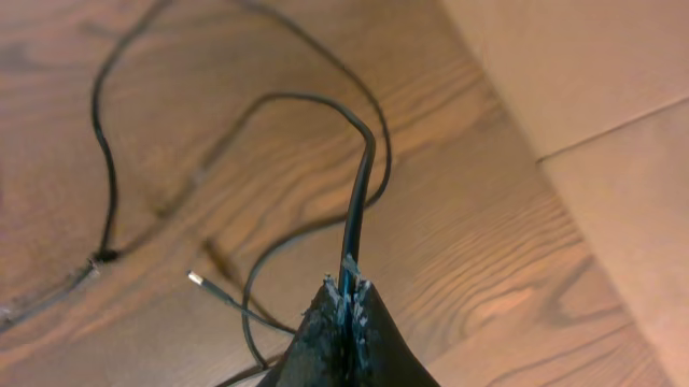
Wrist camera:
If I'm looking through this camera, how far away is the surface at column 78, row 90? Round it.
34 centimeters
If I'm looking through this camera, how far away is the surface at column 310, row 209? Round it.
35 centimeters
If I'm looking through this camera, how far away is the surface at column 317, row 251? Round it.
35 centimeters
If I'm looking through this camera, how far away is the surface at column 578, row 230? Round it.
40 centimeters
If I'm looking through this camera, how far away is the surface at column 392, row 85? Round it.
40 centimeters
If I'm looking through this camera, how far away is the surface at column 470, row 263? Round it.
37 centimeters
